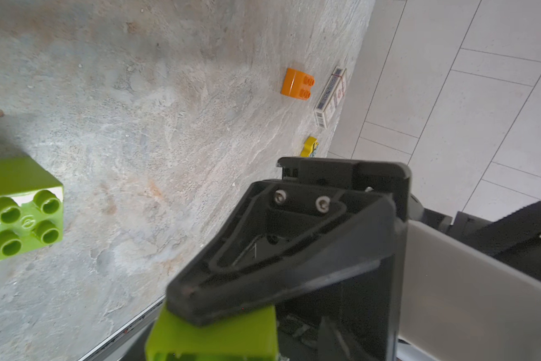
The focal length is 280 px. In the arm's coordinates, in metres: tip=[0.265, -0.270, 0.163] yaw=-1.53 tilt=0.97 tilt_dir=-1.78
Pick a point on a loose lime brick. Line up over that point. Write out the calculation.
Loose lime brick: pixel (10, 208)
Spot straight below the gripper: (42, 170)
Gap right in the picture ≈ -0.025 m
Gap up in the picture ≈ 0.012 m, ignoring height (the point only appears below the landing spot because of the viewpoint)
Picture right, in the arm's axes = (cos(yaw), sin(yaw)) = (cos(-1.53), sin(-1.53)) = (0.041, -0.999)
Picture up, in the arm's axes = (-sin(yaw), cos(yaw)) = (0.999, 0.041)
Move = gap right * picture right + gap up * picture up = -0.025 * (0.041, -0.999) + 0.012 * (0.999, 0.041) = (0.011, 0.025) m
Target = tip + move = (0.265, -0.270) + (0.011, 0.025) = (0.276, -0.245) m
Length of the move = sqrt(0.011^2 + 0.025^2) = 0.027 m
Lined up already (within 0.02 m)? 0.027 >= 0.02, so no
